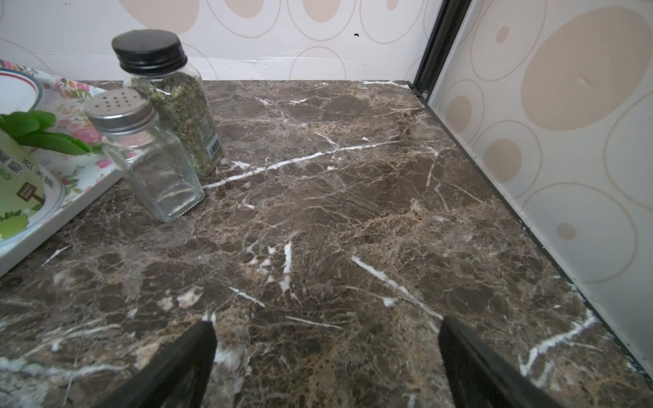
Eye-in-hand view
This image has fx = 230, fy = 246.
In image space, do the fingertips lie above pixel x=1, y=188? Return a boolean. False
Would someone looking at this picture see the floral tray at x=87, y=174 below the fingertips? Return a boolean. False
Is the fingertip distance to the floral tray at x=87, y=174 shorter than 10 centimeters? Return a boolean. False
